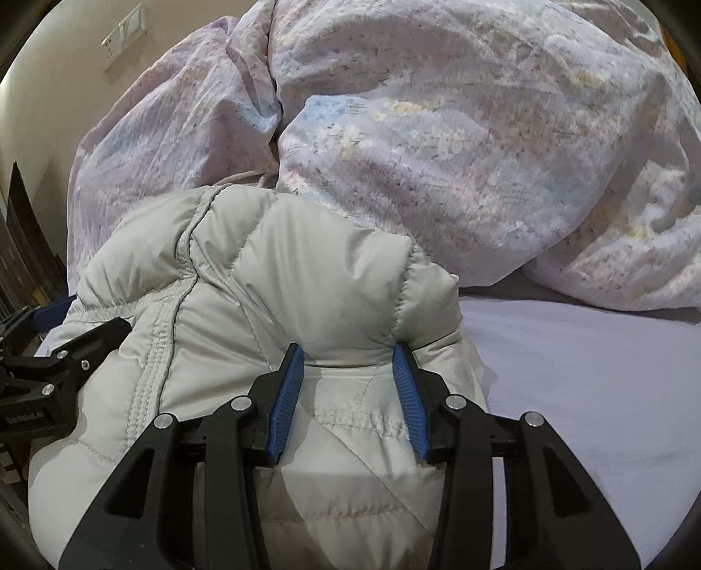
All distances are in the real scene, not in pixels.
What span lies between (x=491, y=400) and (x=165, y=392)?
173 millimetres

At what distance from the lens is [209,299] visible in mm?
112

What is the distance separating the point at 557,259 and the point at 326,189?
18.5cm

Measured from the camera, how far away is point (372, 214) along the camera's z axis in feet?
0.607

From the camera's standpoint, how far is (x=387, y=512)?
0.217ft

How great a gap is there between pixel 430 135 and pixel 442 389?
0.158 metres

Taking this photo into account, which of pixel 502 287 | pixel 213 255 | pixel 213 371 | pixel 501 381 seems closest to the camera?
pixel 213 371

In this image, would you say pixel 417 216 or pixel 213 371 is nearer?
pixel 213 371

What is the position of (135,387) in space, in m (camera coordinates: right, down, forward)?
(-0.089, 0.043, 0.080)

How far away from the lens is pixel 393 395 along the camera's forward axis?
0.336 ft

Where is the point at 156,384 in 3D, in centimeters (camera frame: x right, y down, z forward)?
(-7.8, 4.0, 8.4)

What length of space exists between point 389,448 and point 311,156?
0.619ft

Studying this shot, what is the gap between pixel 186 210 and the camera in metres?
0.132

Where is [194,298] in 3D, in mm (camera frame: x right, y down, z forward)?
(-72, 6, 111)

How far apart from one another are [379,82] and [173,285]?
200mm

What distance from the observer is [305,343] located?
0.382 feet

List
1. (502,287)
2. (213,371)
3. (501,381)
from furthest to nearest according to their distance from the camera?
(502,287) → (501,381) → (213,371)

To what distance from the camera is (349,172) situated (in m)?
0.177

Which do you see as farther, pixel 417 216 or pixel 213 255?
pixel 417 216

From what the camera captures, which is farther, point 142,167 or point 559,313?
point 142,167

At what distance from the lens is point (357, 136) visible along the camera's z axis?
17.1 cm

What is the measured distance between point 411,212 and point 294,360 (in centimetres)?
12.5

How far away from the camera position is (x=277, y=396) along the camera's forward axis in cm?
7.9
